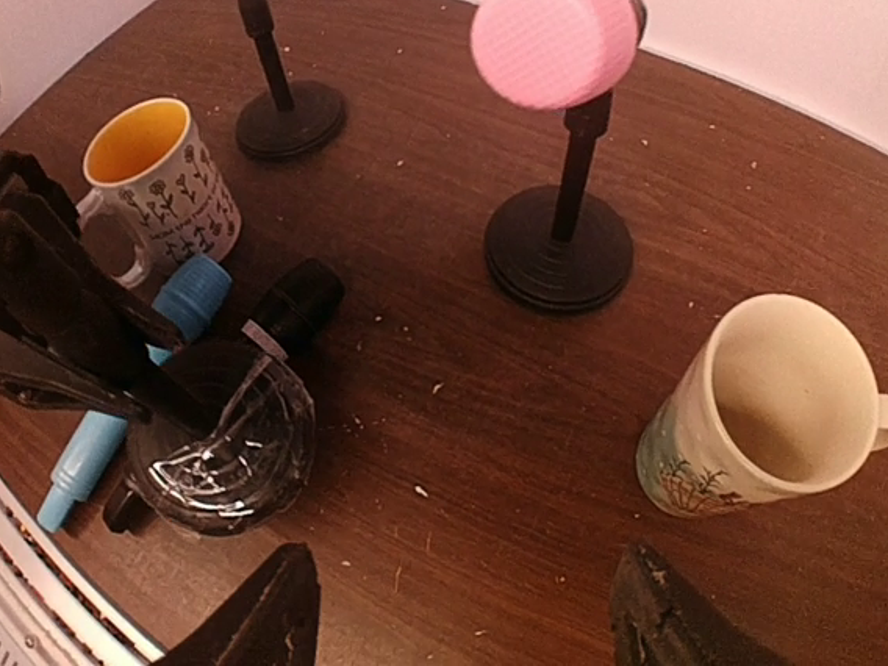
> If this image were rotated 180 degrees, which side of the gripper would the light blue microphone at (191, 297) be on, left or right?
right
> To get the pale mug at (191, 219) farther from the gripper, should someone slide it right or left in the camera image?
left
> Going to the pink microphone at (557, 32) after the light blue microphone at (191, 297), would the gripper head left or right?
right
> To set a cup at the far left of the pair in the image, next to which object should it go, the pale mug or the pink microphone at (557, 32)?
the pale mug
> Measuring distance in pixels from the image's bottom edge, which of the pink microphone at (557, 32) or the pale mug is closer?
the pale mug
> Making a collage where they overlap and the real depth order is kept, which of the pale mug or the pink microphone at (557, 32) goes behind?
the pale mug
